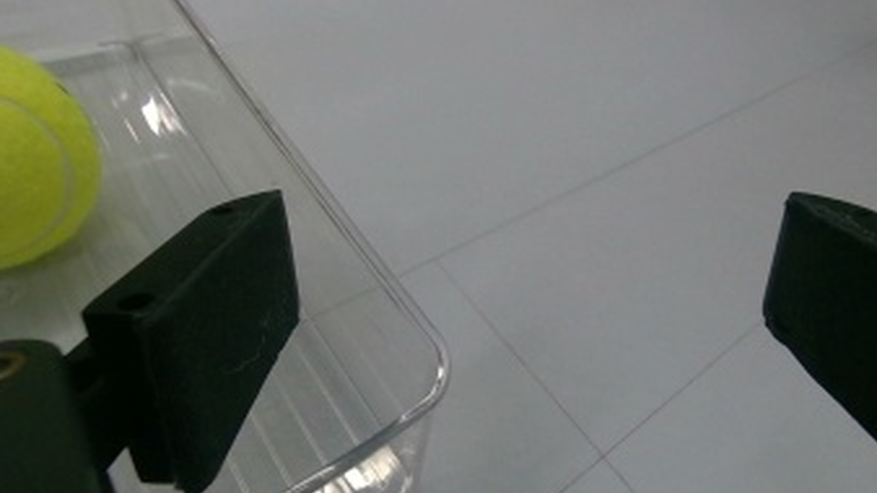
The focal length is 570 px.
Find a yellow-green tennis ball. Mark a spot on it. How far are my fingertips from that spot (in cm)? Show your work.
Where the fingertips would meet: pixel (520, 245), depth ≈ 10.8 cm
Yellow-green tennis ball: pixel (24, 172), depth ≈ 15.0 cm
Ahead = object depth - fingertip depth = 15.0 - 10.8 = 4.2 cm
Right of the fingertips ≈ -13.2 cm
Down from the fingertips ≈ -2.2 cm
Straight-line distance = √(ahead² + right² + down²) = √(4.2² + (-13.2)² + (-2.2)²) = 14.0 cm
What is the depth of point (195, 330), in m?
0.070
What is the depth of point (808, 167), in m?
0.288
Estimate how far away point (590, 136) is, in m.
0.272
